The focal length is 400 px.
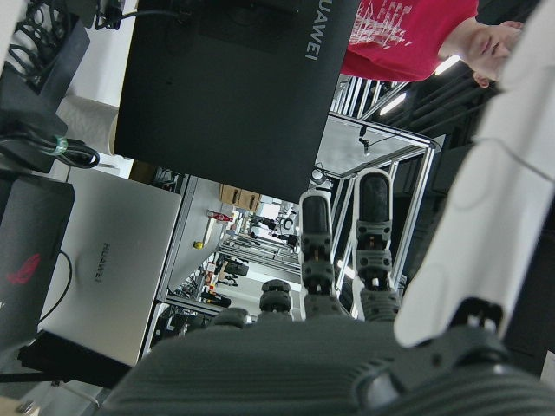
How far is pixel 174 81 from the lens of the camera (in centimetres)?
60.4

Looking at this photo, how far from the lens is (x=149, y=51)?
1.968 feet

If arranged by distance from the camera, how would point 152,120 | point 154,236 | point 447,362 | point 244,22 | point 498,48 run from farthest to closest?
point 498,48 > point 154,236 > point 152,120 > point 244,22 > point 447,362

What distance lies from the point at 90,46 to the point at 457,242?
0.761 metres

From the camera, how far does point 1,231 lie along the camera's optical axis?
495mm

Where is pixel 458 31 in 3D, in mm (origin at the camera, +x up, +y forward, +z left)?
(519, 1161, -519)

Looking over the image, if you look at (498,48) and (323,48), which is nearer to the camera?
(323,48)

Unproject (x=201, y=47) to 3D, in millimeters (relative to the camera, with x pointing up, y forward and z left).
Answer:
(241, 592, 114)

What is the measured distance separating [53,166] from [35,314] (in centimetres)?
23.9

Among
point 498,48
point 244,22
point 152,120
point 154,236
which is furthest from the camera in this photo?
point 498,48

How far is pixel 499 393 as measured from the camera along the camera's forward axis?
0.229 feet

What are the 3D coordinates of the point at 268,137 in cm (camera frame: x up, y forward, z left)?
(11.1, 61.0, 1.6)

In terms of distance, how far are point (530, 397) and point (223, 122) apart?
1.899ft

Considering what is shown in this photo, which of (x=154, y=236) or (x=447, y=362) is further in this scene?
(x=154, y=236)

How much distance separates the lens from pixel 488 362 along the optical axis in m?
0.074

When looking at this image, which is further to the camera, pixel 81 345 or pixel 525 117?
pixel 81 345

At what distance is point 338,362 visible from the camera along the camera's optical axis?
89 millimetres

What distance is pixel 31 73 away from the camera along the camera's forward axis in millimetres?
525

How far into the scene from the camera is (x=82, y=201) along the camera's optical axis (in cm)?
71.7

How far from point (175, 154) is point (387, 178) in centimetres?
48.3

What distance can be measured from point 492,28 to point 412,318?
1.272 meters

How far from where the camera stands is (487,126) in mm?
84
